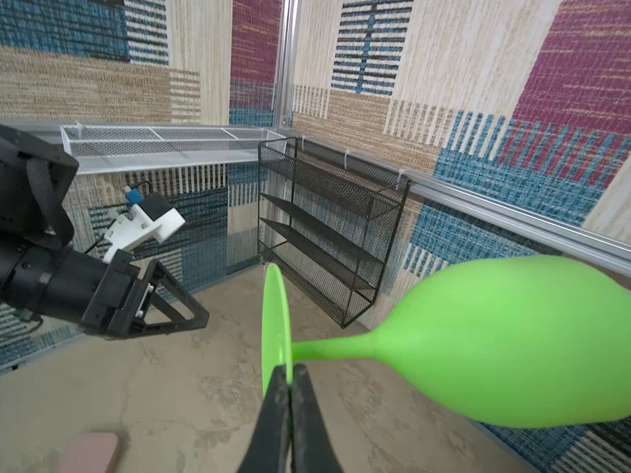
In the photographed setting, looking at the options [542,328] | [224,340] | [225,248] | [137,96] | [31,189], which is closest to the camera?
[542,328]

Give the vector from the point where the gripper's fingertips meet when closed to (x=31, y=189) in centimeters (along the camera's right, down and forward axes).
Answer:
(-19.2, -8.1, 7.3)

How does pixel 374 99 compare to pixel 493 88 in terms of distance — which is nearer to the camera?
pixel 493 88

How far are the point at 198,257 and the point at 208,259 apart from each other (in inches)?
1.47

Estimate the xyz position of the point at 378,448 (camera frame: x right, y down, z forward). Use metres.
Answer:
(0.105, 0.342, 0.477)

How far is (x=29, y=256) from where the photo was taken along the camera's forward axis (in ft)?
0.62

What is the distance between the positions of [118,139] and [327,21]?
0.49 m

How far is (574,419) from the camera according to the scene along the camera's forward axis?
0.394 ft

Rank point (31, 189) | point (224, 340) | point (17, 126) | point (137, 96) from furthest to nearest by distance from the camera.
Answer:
point (224, 340) → point (137, 96) → point (17, 126) → point (31, 189)

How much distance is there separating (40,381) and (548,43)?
0.95m

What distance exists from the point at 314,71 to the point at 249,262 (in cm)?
56.7

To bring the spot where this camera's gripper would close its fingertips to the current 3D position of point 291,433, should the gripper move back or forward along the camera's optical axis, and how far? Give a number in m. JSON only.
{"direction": "back", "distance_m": 0.020}

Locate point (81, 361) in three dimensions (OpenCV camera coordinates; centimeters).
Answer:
(-46.4, 23.1, 48.3)

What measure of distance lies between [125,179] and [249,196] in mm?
332

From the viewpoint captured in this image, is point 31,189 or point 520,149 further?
point 520,149

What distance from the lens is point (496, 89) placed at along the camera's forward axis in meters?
0.43

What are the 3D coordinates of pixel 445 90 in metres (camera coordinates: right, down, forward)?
(0.217, -0.232, 0.475)

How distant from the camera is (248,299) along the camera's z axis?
71.3cm

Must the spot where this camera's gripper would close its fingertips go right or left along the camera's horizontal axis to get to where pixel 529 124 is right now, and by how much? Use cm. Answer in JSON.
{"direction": "right", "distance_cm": 31.7}

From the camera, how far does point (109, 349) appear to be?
0.51 meters

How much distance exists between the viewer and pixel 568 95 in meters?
0.39

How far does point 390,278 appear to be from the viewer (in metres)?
0.66

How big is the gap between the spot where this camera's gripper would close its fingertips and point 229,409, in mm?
475

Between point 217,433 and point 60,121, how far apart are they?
1.852 ft

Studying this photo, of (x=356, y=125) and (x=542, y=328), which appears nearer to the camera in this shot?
(x=542, y=328)

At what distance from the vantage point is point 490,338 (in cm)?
11.9

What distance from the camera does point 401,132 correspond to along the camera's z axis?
21.44 inches
